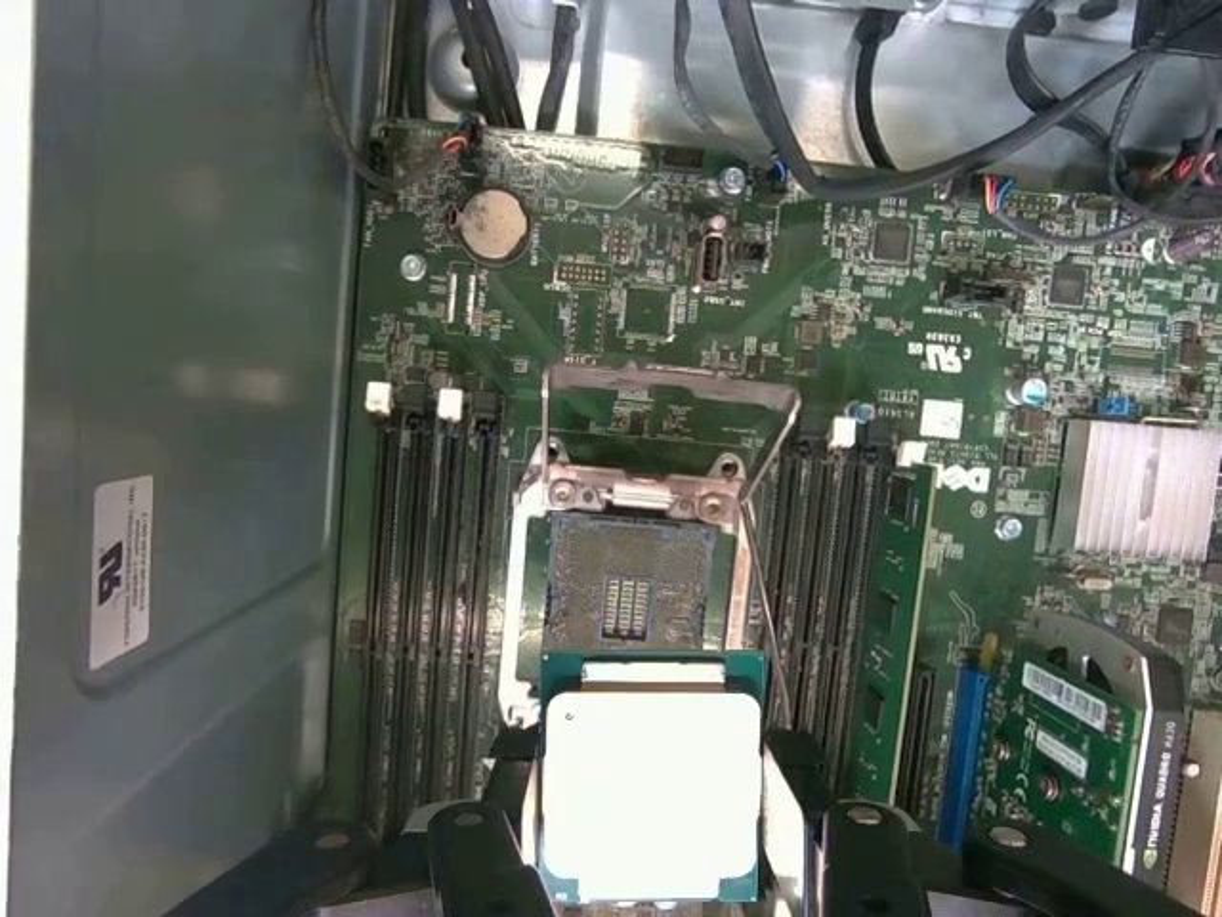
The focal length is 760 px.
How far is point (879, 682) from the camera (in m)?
0.23
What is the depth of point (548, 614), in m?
0.24
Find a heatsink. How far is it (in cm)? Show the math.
Pixel: (1138, 482)
Edges: (1130, 557), (1143, 424)
Size in pixels = √((1143 − 1130)² + (557 − 424)²) = 134 px
Physical size ≈ 4.2 cm
Distance from the camera = focal length × physical size / size in pixels = 760 × 4.2 / 134 = 23.8 cm
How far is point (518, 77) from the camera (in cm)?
24.3
